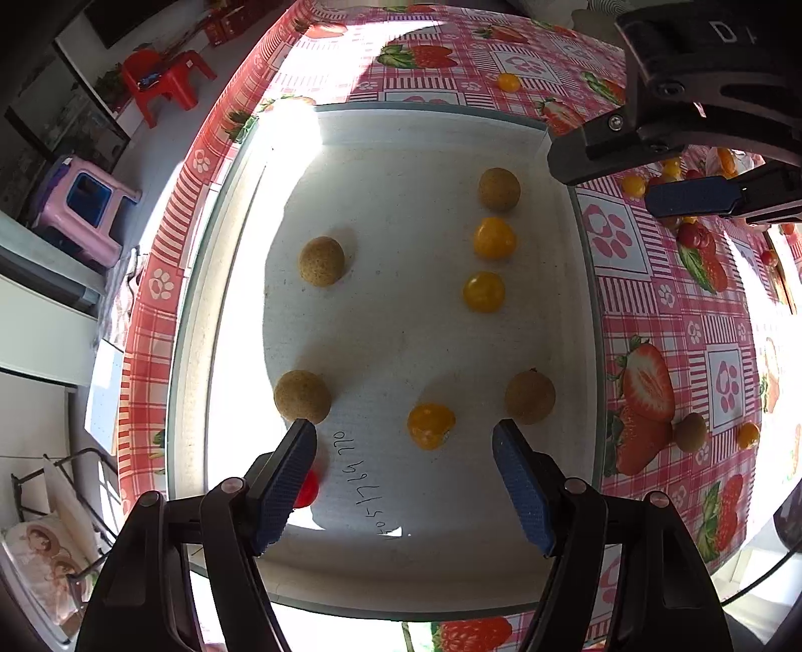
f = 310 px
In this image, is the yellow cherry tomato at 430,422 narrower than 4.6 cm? yes
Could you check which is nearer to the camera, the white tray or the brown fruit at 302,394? The brown fruit is nearer the lens.
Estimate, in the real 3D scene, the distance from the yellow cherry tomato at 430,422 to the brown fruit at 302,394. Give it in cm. That's roughly 5.9 cm.
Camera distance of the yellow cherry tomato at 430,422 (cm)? Roughly 13.6 cm.
